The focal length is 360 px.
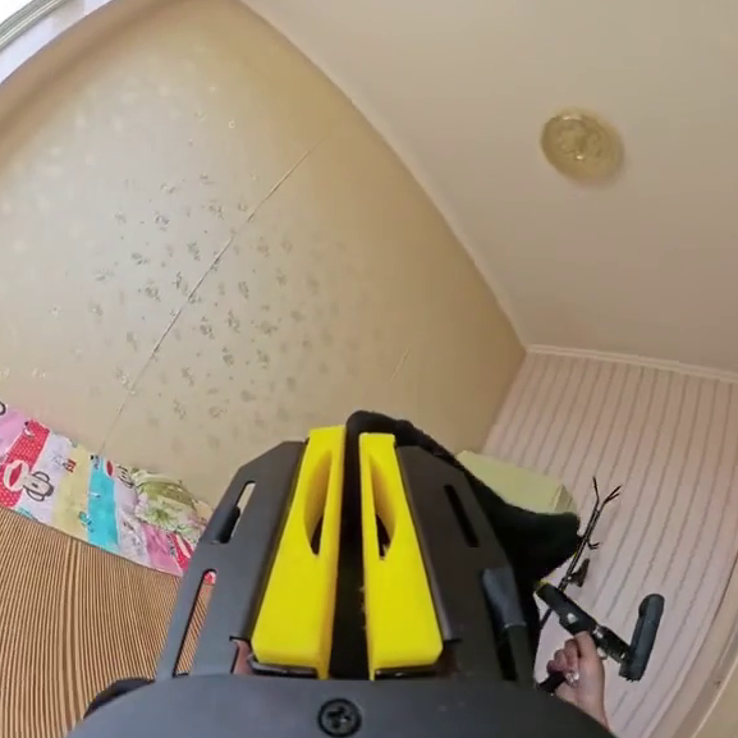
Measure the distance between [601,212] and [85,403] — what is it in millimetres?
3166

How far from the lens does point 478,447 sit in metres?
3.083

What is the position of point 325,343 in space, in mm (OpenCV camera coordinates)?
(-261, -158, 2191)

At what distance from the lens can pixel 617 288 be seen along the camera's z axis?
236.3 cm

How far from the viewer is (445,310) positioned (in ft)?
9.071

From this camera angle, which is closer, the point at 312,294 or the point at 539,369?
the point at 312,294

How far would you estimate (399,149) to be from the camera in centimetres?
241.7

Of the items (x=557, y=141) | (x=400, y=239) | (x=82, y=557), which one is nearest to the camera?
(x=82, y=557)

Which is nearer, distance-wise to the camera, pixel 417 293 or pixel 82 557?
pixel 82 557

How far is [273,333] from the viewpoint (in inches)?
78.74

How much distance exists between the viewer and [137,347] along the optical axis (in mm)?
1592

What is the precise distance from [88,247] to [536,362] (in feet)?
11.677

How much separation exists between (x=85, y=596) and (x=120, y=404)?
1.182 meters

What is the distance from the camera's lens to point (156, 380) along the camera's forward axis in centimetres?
165.2

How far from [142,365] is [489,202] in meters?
2.461

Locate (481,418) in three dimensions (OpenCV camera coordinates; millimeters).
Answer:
(995, 417, 3077)

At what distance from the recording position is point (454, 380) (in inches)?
112.29

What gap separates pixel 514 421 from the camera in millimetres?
3066

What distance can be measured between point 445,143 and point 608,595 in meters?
3.220

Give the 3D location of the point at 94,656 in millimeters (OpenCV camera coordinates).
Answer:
(-553, 538, 426)

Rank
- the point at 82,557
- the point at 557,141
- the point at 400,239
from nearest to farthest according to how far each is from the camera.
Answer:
the point at 82,557 < the point at 557,141 < the point at 400,239

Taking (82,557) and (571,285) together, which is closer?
(82,557)

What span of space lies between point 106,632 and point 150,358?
1378 millimetres
